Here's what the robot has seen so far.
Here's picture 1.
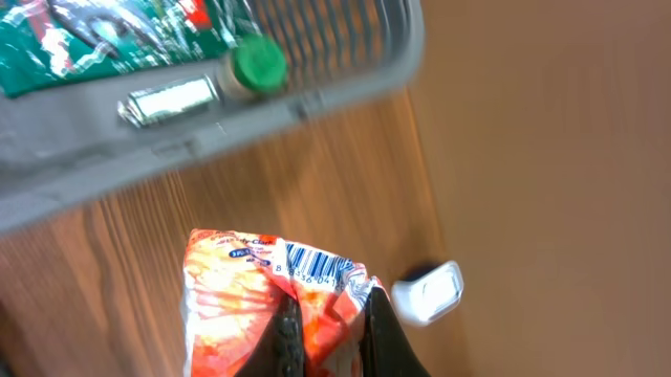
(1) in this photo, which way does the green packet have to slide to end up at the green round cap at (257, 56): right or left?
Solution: right
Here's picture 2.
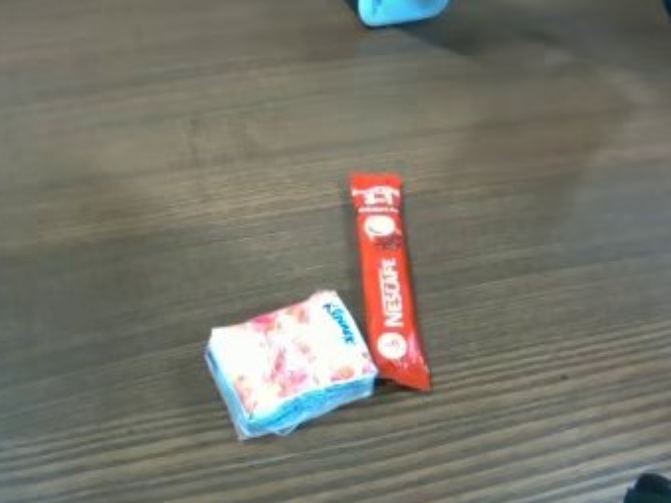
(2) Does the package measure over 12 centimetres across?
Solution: no
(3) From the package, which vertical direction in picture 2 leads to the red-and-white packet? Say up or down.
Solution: up
